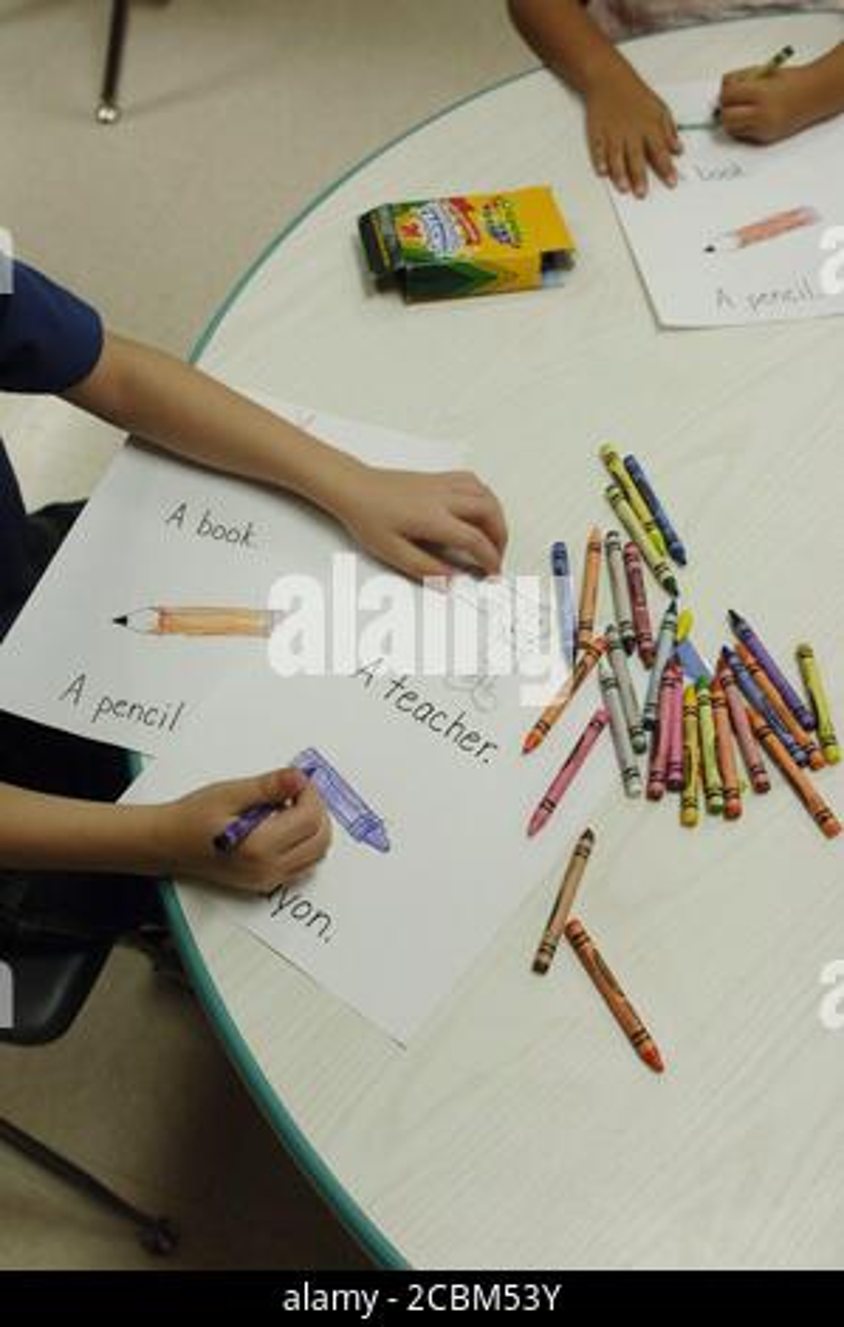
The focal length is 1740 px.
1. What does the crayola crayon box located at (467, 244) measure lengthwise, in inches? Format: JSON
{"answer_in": 5.2}
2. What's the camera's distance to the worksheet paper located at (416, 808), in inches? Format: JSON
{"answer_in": 36.2}
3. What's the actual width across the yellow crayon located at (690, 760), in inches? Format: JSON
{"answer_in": 0.3}
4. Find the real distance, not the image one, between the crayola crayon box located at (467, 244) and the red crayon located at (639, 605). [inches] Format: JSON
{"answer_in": 11.2}
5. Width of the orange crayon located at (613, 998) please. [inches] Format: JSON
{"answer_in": 0.4}
